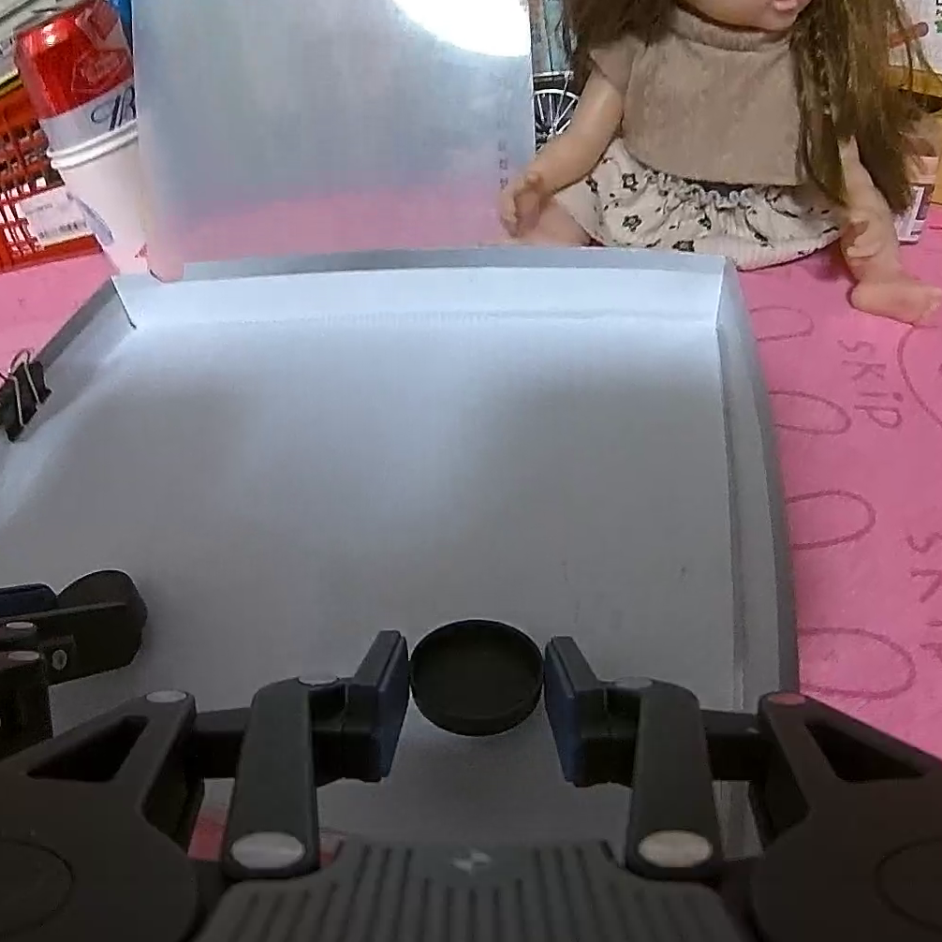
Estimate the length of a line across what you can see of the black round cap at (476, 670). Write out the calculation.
Actual size ≈ 2.9 cm
Endpoints: (476, 619), (476, 736)
Size in the image = 736 - 619 = 117 px
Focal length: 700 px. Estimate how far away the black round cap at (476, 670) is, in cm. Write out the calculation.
Distance = focal length * actual size / size in the image = 700 * 2.9 / 117 = 17.4 cm
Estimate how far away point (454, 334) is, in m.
0.285
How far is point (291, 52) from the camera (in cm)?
31.8
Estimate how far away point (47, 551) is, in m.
0.232
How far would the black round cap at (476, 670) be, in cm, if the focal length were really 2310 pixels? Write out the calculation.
Distance = focal length * actual size / size in the image = 2310 * 2.9 / 117 = 57.3 cm
